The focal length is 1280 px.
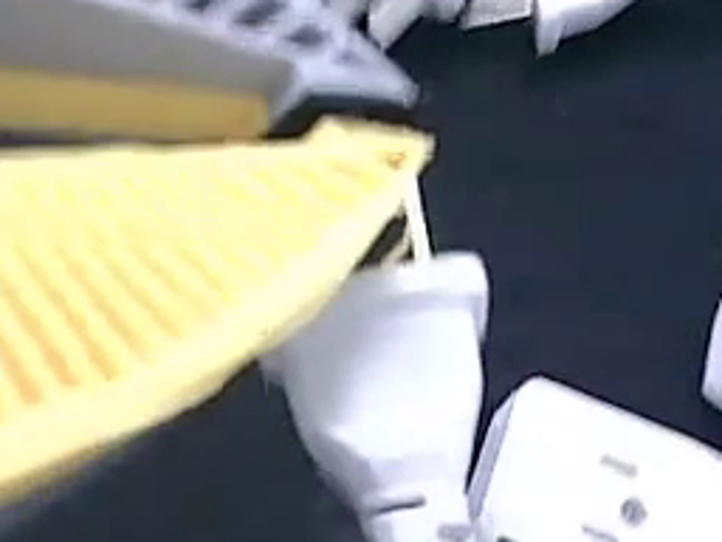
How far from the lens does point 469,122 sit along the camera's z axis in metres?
0.24

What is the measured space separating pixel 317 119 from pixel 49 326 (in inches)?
1.68

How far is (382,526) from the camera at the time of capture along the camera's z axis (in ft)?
0.40

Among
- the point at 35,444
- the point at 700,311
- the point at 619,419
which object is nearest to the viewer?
the point at 35,444

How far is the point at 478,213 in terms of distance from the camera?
23.6 centimetres

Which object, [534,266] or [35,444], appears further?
[534,266]

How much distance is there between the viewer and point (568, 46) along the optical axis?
25.0cm

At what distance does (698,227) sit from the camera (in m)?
0.24

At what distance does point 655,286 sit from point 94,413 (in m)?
0.16

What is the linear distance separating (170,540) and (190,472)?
0.01 meters

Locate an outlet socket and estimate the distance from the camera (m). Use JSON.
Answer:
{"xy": [624, 506], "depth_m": 0.201}

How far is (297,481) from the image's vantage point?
215 mm

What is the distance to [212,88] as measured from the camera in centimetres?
11.9

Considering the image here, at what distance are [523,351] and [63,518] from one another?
0.08 meters

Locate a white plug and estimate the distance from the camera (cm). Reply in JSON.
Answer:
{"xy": [390, 379], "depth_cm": 12.9}

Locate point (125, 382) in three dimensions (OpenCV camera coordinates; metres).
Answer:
(-0.016, 0.008, 0.089)

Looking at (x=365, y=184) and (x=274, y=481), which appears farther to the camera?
(x=274, y=481)

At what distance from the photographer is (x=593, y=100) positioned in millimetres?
246

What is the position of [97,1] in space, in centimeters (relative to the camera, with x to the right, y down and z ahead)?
(-2.0, -2.0, 10.5)
